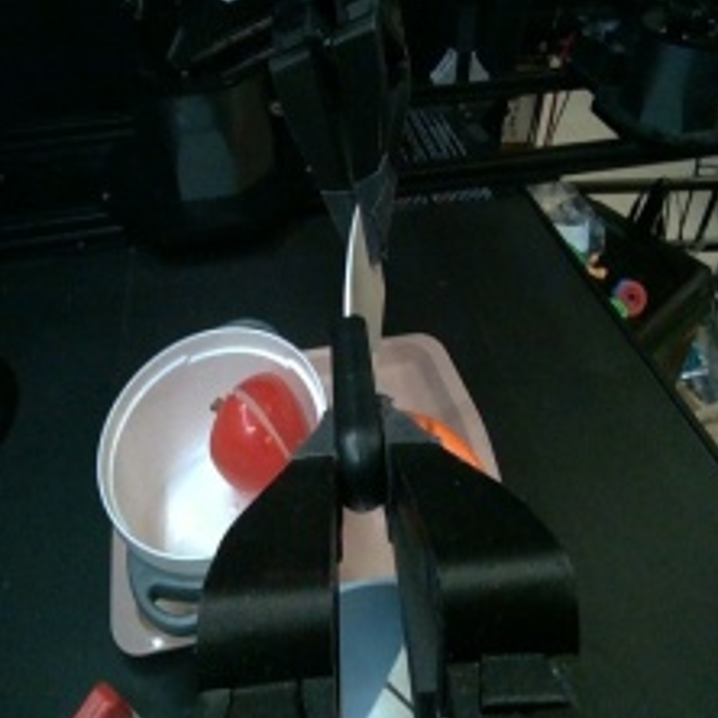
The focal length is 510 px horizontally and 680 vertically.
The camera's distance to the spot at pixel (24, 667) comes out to 8.6 in.
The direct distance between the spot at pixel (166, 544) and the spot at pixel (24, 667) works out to 2.7 in.
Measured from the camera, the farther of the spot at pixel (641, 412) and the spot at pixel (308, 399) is the spot at pixel (641, 412).
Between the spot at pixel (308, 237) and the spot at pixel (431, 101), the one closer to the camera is the spot at pixel (308, 237).
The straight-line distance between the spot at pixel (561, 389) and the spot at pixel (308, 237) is 8.1 in.
